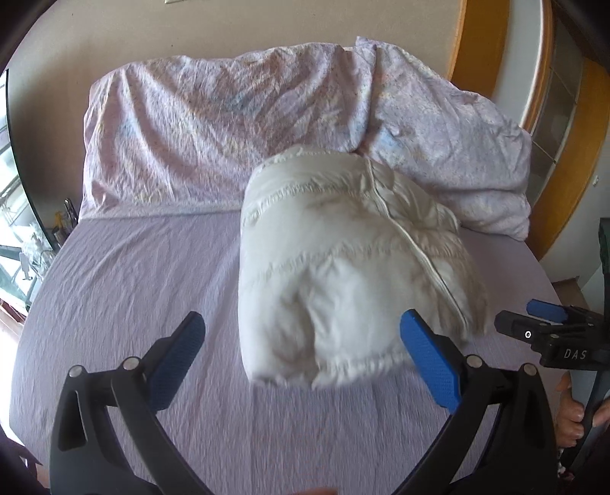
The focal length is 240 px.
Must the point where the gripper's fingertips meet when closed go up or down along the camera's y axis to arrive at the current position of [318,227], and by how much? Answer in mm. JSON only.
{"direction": "up", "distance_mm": 53}

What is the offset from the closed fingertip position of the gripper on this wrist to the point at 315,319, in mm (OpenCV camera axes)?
(9, 19, 41)

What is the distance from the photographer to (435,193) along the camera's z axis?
421mm

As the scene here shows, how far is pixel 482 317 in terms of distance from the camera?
0.179m

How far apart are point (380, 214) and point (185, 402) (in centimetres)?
26.9

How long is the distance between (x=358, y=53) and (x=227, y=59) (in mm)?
238

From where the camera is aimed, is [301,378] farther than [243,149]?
No

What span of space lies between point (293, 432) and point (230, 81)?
1.528ft

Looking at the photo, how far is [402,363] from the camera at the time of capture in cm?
15.7

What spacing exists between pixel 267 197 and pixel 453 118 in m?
0.399

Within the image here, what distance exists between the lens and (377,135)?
382 millimetres

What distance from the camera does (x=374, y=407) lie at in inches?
7.49

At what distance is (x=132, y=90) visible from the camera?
264mm

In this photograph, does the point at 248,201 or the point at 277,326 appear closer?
the point at 277,326

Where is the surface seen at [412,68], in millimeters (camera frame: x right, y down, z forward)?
(215, -358, 326)

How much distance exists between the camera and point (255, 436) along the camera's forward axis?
0.521ft

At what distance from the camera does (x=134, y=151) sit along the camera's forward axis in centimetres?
31.1

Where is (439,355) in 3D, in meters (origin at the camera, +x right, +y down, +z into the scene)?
(0.051, 0.041, 0.071)

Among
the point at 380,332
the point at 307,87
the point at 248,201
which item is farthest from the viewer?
the point at 307,87

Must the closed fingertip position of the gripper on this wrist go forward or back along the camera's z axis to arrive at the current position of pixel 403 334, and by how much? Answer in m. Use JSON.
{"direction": "back", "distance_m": 0.025}

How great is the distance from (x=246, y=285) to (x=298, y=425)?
0.468 ft

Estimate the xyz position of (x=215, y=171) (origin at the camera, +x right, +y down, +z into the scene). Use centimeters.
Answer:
(-14.6, -12.7, 35.4)

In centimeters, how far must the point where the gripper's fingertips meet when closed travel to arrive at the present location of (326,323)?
4.8

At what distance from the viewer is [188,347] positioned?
87 mm

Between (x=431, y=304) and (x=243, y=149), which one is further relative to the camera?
(x=243, y=149)

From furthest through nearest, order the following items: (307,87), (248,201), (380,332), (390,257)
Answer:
(307,87)
(248,201)
(390,257)
(380,332)

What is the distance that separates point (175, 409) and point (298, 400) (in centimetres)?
12.2
